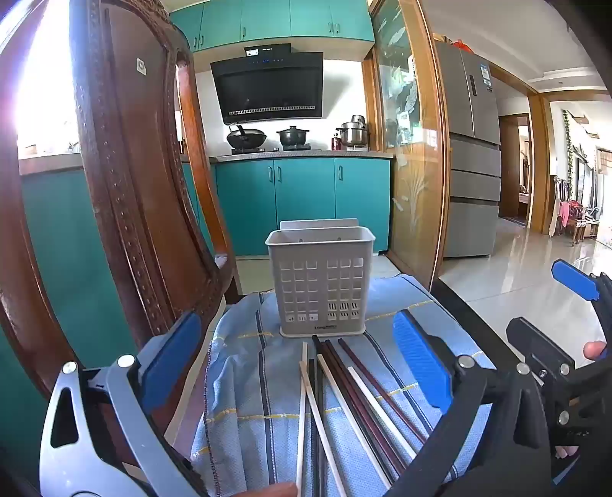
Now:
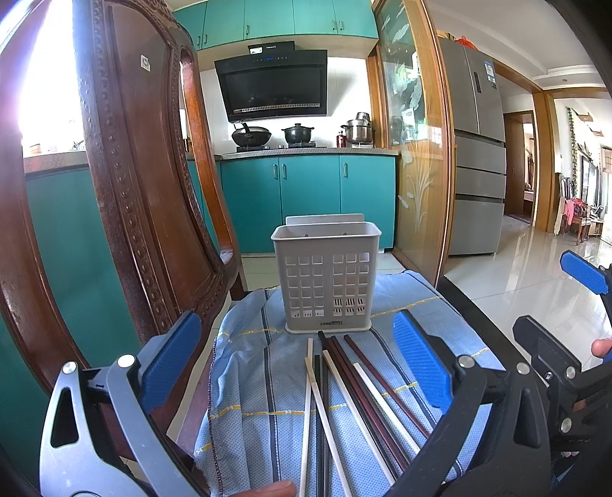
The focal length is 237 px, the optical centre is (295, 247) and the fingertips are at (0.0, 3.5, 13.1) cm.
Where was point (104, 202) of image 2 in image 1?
[99, 208]
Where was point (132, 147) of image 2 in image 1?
[127, 152]
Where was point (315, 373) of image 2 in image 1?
[309, 377]
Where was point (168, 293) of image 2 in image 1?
[163, 298]
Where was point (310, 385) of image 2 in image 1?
[304, 389]
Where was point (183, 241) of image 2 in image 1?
[178, 246]
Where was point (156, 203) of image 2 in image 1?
[151, 208]
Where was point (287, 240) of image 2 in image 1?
[282, 245]
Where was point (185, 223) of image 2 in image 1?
[180, 228]
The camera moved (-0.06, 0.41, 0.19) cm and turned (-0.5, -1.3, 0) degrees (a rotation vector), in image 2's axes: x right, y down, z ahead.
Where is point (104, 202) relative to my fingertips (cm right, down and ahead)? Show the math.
Same point in image 1: (99, 208)
Lens distortion: too large to triangulate
Depth ~ 16.0 cm
Right of the camera ~ -17.4 cm
Down from the camera ~ -4.1 cm
From the fingertips = (right, down, depth) - fingertips = (-17.4, -4.1, 16.0) - (0.0, 3.5, 13.1) = (-17.4, -7.6, 2.9) cm
Between the fingers? no
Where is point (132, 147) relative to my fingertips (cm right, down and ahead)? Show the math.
Same point in image 1: (127, 152)
Lens distortion: too large to triangulate
Depth ~ 19.1 cm
Right of the camera ~ -17.4 cm
Down from the camera ~ -10.6 cm
From the fingertips = (right, down, depth) - fingertips = (-17.4, -10.6, 19.1) - (0.0, 3.5, 13.1) = (-17.4, -14.1, 6.0) cm
Between the fingers? no
